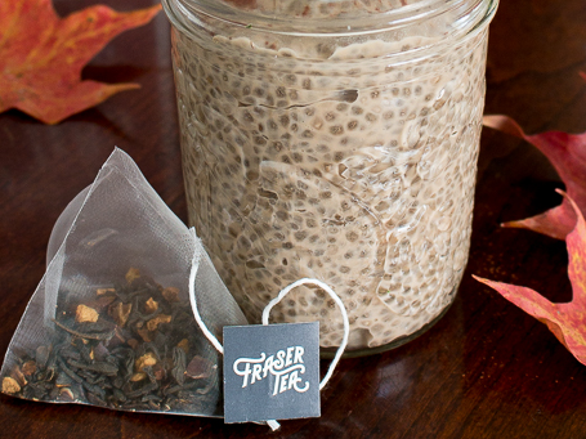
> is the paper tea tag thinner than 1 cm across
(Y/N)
N
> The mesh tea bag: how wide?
I'd say 5.5 cm.
